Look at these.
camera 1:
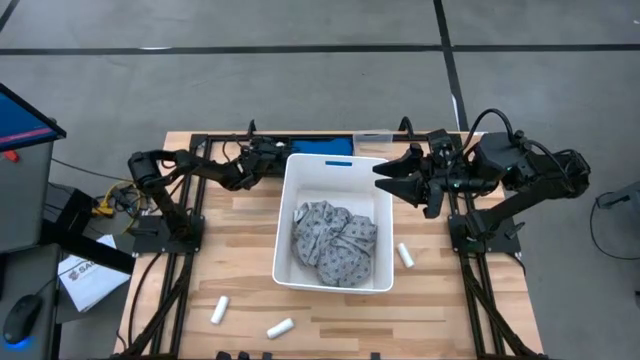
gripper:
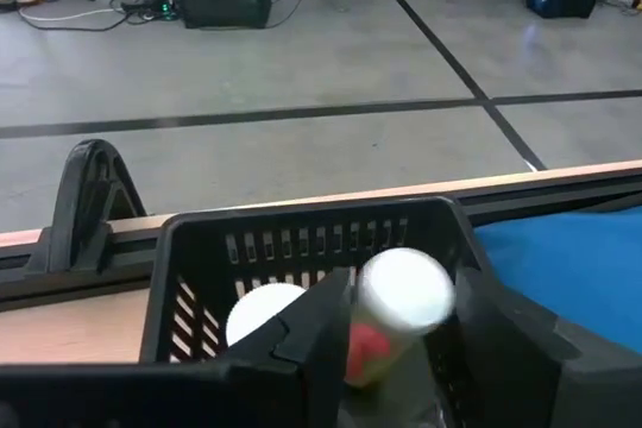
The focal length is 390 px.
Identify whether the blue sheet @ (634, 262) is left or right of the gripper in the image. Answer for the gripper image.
right
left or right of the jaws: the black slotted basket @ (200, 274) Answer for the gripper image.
left
